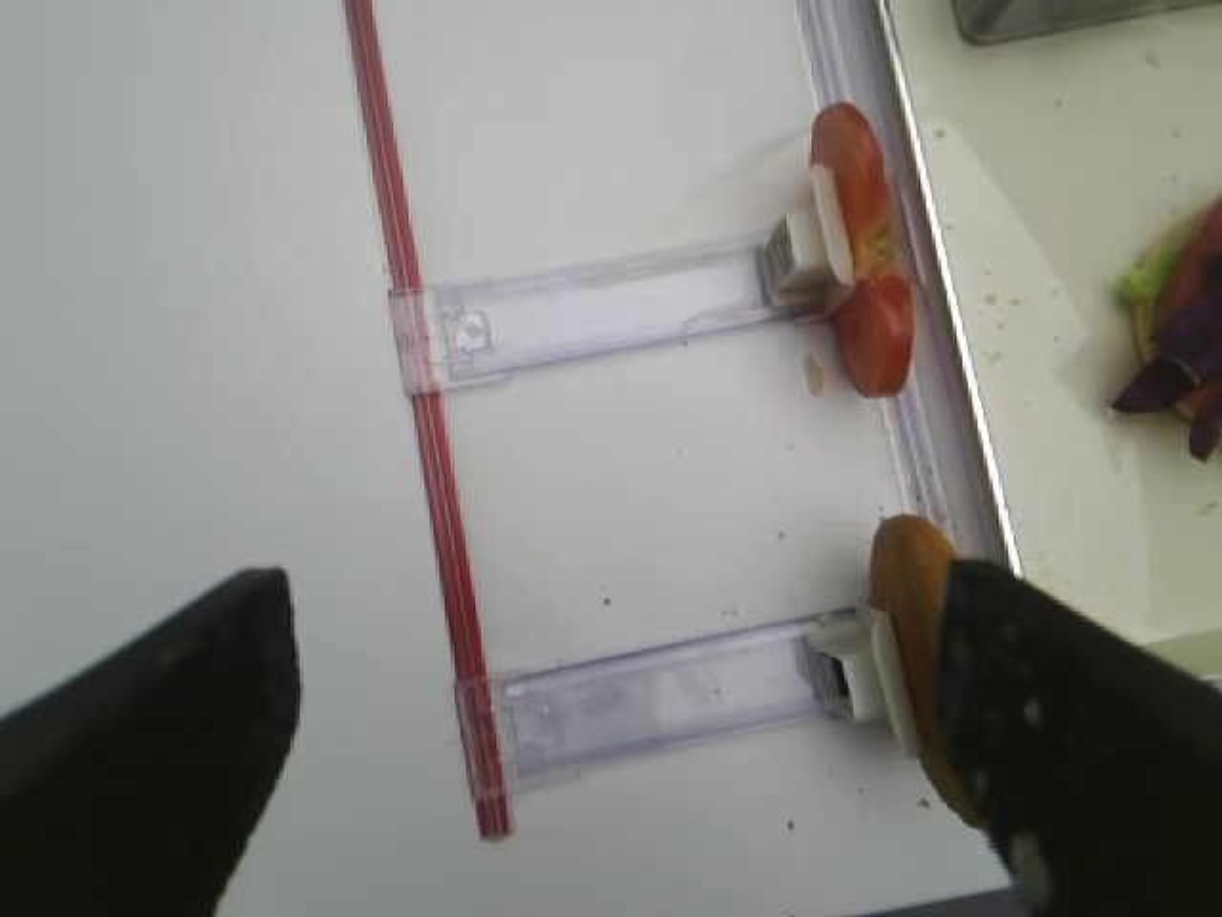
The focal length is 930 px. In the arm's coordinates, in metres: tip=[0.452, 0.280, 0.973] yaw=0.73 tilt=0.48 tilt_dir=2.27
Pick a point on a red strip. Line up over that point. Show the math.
Red strip: pixel (485, 774)
Spot straight below the gripper: (602, 557)
Gap right in the picture ≈ -0.041 m
Gap up in the picture ≈ -0.072 m
Picture right, in the arm's axes = (cos(yaw), sin(yaw)) = (cos(0.73), sin(0.73)) = (0.745, 0.667)
Picture up, in the arm's axes = (-sin(yaw), cos(yaw)) = (-0.667, 0.745)
Move = gap right × picture right + gap up × picture up = -0.041 × (0.745, 0.667) + (-0.072) × (-0.667, 0.745) = (0.017, -0.081) m
Goal = tip + move = (0.452, 0.280) + (0.017, -0.081) = (0.469, 0.199) m
Distance to move = √(0.017² + (-0.081)²) = 0.083 m
Lined up before moving (within 0.02 m)? 0.083 ≥ 0.02, so no
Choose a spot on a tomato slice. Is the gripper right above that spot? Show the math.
Tomato slice: pixel (871, 323)
Spot straight below the gripper: (602, 557)
Gap right in the picture ≈ 0.082 m
Gap up in the picture ≈ 0.072 m
Picture right, in the arm's axes = (cos(yaw), sin(yaw)) = (cos(0.73), sin(0.73)) = (0.745, 0.667)
Picture up, in the arm's axes = (-sin(yaw), cos(yaw)) = (-0.667, 0.745)
Move = gap right × picture right + gap up × picture up = 0.082 × (0.745, 0.667) + 0.072 × (-0.667, 0.745) = (0.013, 0.108) m
Goal = tip + move = (0.452, 0.280) + (0.013, 0.108) = (0.465, 0.388) m
Distance to move = √(0.013² + 0.108²) = 0.109 m
Lined up (within 0.02 m)? 0.109 ≥ 0.02, so no
